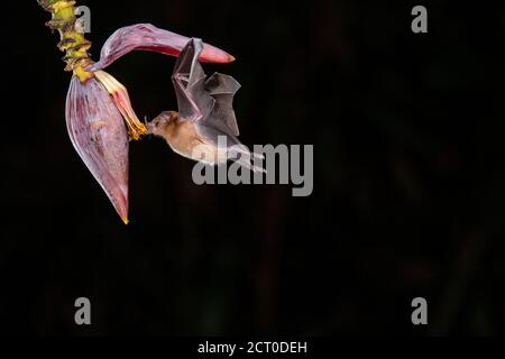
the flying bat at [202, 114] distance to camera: 102.4 cm
